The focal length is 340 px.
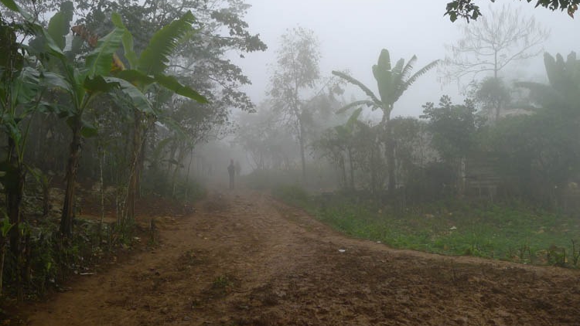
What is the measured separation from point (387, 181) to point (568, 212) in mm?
5991

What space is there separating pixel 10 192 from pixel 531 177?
1493 cm

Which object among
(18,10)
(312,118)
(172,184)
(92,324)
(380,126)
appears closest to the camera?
(92,324)

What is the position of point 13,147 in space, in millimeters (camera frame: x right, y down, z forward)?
(-3092, -177, 3665)

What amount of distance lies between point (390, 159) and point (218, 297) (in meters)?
10.6

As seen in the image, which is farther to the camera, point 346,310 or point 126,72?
point 126,72

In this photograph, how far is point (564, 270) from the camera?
4.60 meters

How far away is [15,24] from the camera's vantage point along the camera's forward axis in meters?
3.33

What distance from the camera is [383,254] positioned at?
5518mm

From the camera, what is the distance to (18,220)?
350 cm

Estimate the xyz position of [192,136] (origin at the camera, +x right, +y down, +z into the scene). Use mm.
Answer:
(-3533, -966, 12095)

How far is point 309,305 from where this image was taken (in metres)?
3.49

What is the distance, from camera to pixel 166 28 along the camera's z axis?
5950 mm

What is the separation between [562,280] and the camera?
417 cm

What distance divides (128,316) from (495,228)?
9.50 m

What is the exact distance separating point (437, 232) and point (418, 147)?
5596 mm

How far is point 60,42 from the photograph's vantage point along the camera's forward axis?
623 centimetres

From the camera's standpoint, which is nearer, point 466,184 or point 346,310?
point 346,310

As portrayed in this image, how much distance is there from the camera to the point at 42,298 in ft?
11.4

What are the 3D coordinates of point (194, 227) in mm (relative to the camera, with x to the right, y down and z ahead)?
(-2246, 1515, 7801)

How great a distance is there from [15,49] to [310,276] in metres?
4.17

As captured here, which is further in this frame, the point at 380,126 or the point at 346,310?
the point at 380,126

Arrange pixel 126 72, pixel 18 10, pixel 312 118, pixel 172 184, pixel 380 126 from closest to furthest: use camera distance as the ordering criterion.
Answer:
1. pixel 18 10
2. pixel 126 72
3. pixel 172 184
4. pixel 380 126
5. pixel 312 118
